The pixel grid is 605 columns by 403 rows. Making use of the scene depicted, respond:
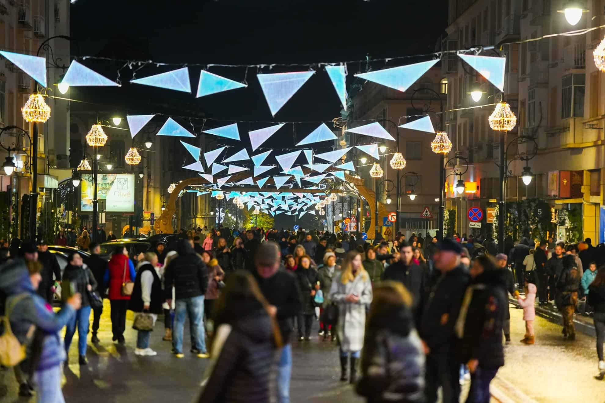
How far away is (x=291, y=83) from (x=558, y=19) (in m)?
19.4

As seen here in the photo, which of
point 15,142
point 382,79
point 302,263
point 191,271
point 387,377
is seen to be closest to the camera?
point 387,377

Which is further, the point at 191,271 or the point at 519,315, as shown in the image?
the point at 519,315

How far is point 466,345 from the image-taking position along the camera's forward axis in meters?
8.27

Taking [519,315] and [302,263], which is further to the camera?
[519,315]

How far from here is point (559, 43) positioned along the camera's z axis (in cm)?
3850

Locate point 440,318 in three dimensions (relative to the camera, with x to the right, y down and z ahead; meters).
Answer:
(1.19, 1.02, 8.34)

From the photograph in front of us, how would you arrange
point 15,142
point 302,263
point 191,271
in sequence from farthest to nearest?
point 15,142
point 302,263
point 191,271

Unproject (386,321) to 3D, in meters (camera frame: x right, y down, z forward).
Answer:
(0.48, 0.69, 5.53)

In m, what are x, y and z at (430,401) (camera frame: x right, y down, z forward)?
(1.11, 1.73, 8.33)

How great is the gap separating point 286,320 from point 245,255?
52.8 ft

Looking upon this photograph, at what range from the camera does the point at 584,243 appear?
2409cm

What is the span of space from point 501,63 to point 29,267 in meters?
14.4

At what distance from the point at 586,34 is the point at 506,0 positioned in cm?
1518

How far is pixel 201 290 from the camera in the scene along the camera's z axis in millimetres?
14203

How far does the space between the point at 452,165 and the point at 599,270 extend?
48.7 meters

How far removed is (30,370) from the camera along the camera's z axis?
7.91m

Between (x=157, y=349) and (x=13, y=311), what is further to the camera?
(x=157, y=349)

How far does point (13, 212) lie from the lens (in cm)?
3756

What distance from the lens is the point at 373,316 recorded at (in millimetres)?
5609

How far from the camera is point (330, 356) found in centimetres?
1477

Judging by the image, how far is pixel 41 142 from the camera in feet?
149

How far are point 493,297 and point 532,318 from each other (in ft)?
30.4
